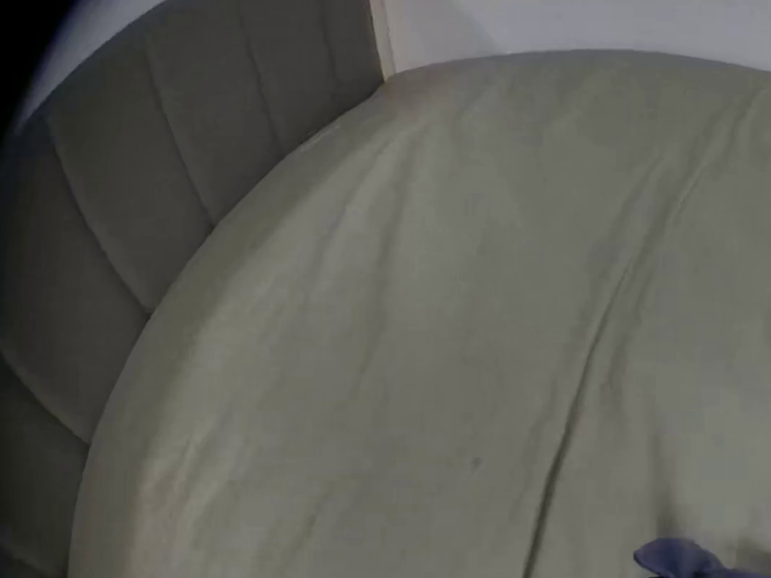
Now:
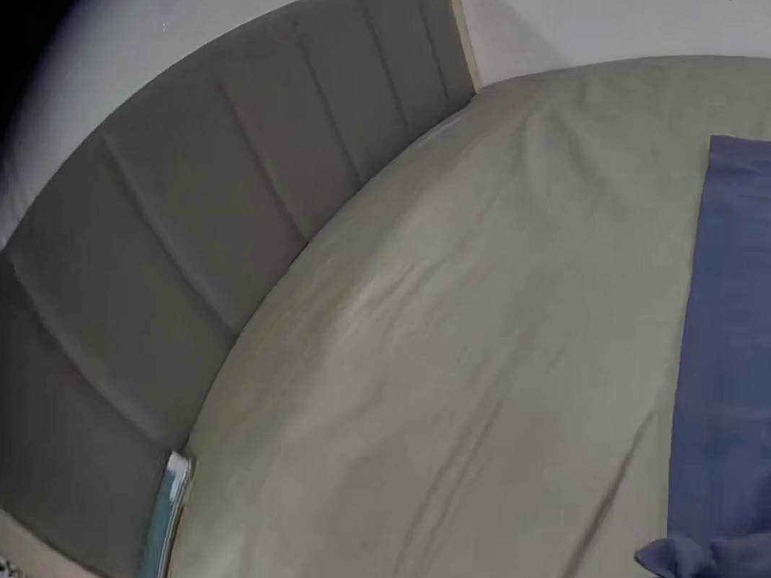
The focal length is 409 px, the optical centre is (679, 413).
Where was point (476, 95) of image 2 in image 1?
[384, 83]
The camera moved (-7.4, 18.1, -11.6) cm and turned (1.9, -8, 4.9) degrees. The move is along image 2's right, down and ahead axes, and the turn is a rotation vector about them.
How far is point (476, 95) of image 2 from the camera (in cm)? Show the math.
Match in image 1: (384, 83)
Lens distortion: too large to triangulate
Depth by eye ≈ 65.7 cm
